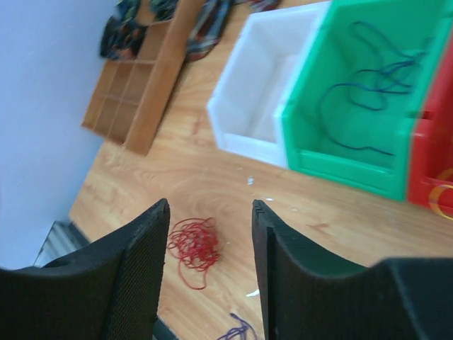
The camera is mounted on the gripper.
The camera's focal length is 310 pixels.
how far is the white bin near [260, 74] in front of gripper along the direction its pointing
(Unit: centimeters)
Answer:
30.2 cm
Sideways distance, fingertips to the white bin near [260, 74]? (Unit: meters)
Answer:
0.058 m right
